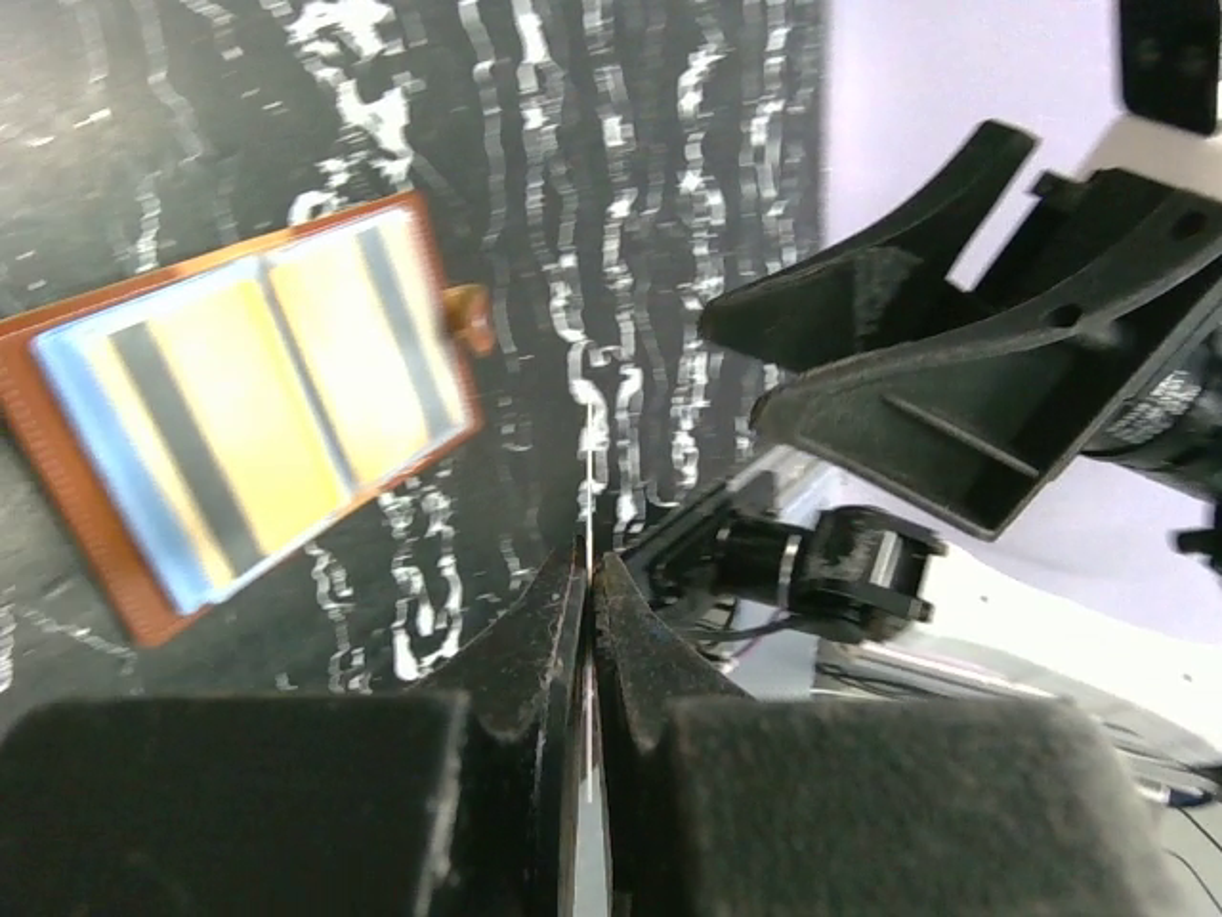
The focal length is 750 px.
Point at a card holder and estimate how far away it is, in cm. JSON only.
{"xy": [210, 405], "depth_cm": 23.1}
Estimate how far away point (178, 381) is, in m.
0.222
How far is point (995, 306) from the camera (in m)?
0.246
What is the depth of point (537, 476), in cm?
38.5
